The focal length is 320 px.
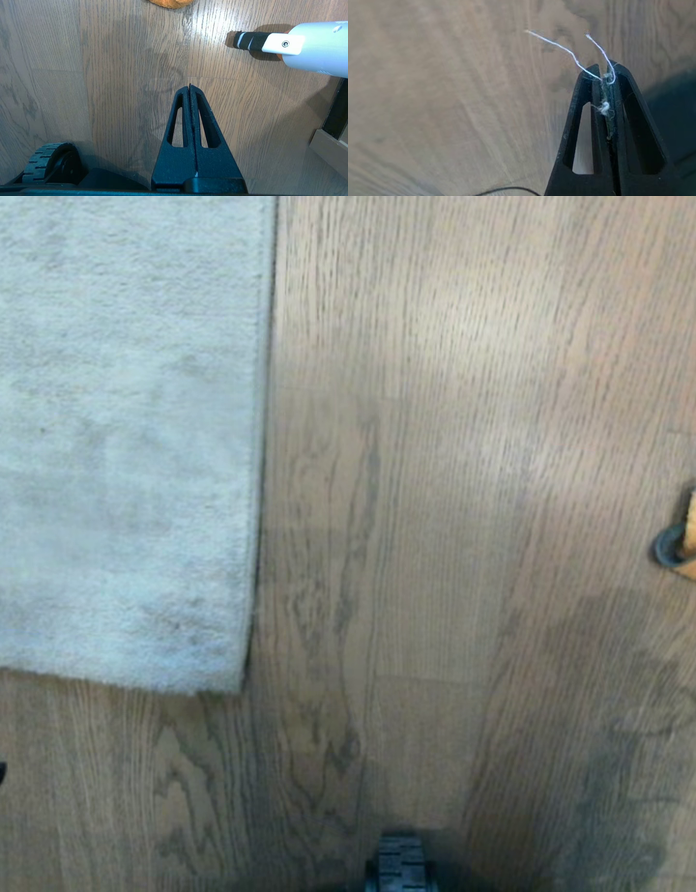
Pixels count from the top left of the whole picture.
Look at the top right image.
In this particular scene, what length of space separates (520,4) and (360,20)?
16.5cm

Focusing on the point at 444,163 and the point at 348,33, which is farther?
the point at 444,163

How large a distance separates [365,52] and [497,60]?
0.149 metres

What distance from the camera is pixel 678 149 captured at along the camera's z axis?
41.5cm

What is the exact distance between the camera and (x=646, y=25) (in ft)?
1.362

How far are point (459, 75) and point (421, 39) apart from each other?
7.8cm

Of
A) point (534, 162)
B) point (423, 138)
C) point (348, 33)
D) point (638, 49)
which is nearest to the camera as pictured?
point (348, 33)

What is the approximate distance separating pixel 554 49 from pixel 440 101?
0.184 metres

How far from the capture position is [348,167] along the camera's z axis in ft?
1.974

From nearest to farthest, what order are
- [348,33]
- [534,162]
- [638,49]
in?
[348,33]
[638,49]
[534,162]

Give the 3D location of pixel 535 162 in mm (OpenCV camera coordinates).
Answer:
(33, 145, 714)

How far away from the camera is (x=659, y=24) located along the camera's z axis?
0.417m

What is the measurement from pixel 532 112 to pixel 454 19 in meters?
0.234

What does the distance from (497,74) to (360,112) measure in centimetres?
19.7

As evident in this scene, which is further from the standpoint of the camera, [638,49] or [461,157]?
[461,157]

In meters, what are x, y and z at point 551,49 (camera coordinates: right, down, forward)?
(0.041, -0.066, 0.428)

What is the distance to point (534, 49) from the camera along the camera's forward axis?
42.4 cm

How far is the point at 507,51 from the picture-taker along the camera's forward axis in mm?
421

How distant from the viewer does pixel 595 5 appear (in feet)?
1.234

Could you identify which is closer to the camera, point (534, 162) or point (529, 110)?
point (529, 110)

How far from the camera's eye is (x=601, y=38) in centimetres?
42.3

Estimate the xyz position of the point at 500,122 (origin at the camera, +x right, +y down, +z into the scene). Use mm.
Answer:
(-35, 43, 557)

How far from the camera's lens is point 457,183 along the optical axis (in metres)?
0.730
